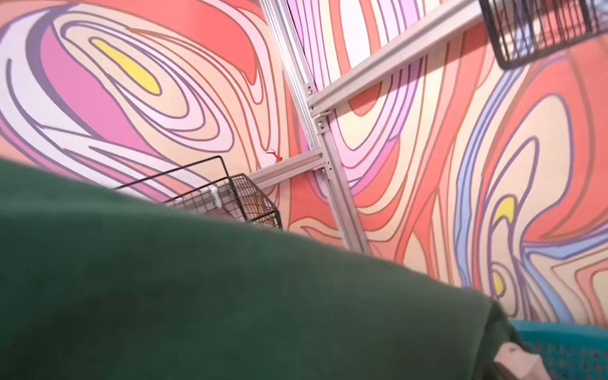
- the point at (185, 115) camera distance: 539 millimetres
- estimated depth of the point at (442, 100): 407 millimetres
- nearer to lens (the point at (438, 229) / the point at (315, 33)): The point at (438, 229)
